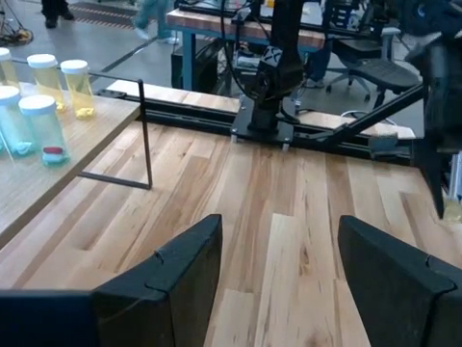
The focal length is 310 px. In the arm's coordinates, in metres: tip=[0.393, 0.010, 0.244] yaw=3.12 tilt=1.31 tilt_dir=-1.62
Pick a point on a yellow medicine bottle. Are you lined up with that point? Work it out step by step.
Yellow medicine bottle: pixel (40, 62)
Where the gripper would land, going straight down: below the picture
Offset right in the picture ≈ -0.243 m
Offset up in the picture ≈ 0.264 m
Picture right, in the arm's axes = (cos(yaw), sin(yaw)) = (cos(3.12), sin(3.12)) = (-1.000, 0.022)
Picture up, in the arm's axes = (-sin(yaw), cos(yaw)) = (-0.022, -1.000)
Move = offset right · picture right + offset up · picture up = -0.243 · (-1.000, 0.022) + 0.264 · (-0.022, -1.000) = (0.237, -0.269) m
New position = tip + move = (0.393, 0.010) + (0.237, -0.269) = (0.630, -0.259) m
Length of the move = √(0.237² + (-0.269)²) = 0.359 m
Lined up (within 0.02 m)? 0.359 ≥ 0.02, so no
